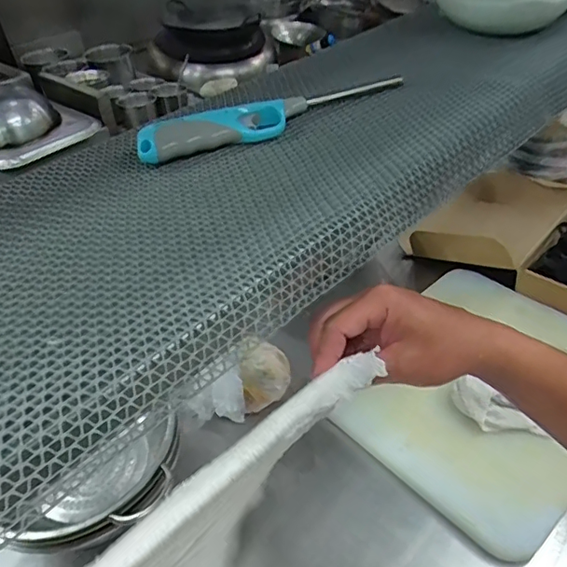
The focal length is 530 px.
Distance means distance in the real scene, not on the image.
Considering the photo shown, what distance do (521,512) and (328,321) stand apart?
427 mm

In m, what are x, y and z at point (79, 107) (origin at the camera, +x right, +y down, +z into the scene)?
(-0.642, -0.553, 1.658)

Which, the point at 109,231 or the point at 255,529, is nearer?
the point at 255,529

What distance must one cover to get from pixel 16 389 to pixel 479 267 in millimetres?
729

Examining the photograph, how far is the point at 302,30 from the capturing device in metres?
2.329

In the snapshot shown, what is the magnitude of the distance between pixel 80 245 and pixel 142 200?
0.121 m

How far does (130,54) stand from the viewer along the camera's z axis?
1.997 metres

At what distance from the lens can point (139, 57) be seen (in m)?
2.365

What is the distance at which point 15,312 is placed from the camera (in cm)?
57.6

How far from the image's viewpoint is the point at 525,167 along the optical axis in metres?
1.053

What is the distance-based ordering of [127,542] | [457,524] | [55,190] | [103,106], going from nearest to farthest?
1. [127,542]
2. [457,524]
3. [55,190]
4. [103,106]

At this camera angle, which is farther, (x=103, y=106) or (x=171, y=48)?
(x=171, y=48)

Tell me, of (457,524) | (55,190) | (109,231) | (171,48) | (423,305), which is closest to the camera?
(423,305)

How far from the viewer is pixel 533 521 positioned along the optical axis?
23.87 inches

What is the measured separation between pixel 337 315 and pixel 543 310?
0.616 m

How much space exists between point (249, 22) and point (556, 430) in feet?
6.979

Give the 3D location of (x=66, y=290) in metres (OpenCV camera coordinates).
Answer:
(-0.248, 0.008, 0.603)

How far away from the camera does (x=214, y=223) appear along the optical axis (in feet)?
2.345

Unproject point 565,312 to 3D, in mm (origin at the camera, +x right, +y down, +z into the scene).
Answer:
(440, 46, 822)

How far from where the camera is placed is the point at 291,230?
2.265ft

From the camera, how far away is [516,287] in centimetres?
87.2

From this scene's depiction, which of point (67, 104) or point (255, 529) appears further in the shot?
point (67, 104)

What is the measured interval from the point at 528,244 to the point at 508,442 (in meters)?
0.539
